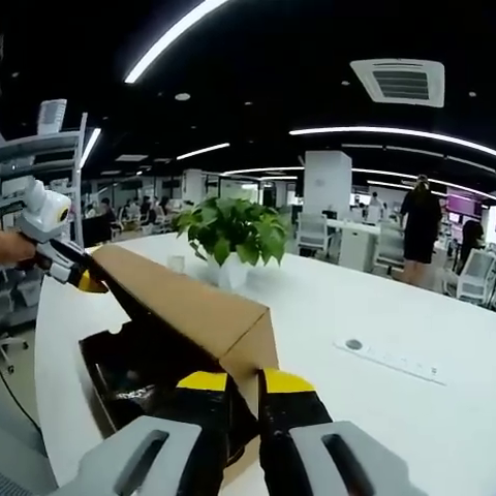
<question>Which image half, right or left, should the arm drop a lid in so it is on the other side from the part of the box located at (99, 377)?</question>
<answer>Right.</answer>
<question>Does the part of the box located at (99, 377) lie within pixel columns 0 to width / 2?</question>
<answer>Yes.</answer>
